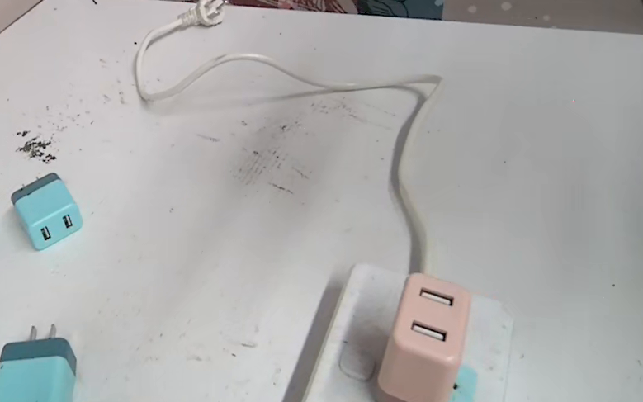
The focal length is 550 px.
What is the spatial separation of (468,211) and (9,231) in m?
0.328

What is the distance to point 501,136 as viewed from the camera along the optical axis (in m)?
0.464

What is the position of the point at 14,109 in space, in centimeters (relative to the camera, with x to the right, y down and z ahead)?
(-30.9, -8.7, 50.7)

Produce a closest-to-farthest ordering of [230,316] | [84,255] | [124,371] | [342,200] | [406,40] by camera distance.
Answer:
[124,371] < [230,316] < [84,255] < [342,200] < [406,40]

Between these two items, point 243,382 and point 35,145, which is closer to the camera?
point 243,382

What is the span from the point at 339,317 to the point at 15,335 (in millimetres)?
204

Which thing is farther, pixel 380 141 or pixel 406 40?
pixel 406 40

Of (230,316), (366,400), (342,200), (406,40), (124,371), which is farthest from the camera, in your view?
(406,40)

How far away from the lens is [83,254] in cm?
37.7

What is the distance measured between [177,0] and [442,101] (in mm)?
405

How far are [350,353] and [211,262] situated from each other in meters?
0.118

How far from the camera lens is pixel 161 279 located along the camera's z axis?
36.4 centimetres

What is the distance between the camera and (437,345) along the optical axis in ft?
0.813

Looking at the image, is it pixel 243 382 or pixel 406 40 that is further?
pixel 406 40

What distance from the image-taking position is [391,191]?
425mm

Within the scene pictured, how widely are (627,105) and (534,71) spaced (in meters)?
0.066

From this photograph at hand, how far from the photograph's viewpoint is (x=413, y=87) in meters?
0.512

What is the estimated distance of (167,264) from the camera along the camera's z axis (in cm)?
37.3

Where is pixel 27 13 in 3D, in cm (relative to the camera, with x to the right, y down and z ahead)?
(-41.4, -25.4, 70.9)

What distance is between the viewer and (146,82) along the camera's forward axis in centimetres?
53.1

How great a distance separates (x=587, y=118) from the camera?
47.7 centimetres

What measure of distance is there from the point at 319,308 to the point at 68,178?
23.1cm

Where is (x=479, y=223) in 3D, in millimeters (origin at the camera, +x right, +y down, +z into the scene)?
(91, 12, 404)
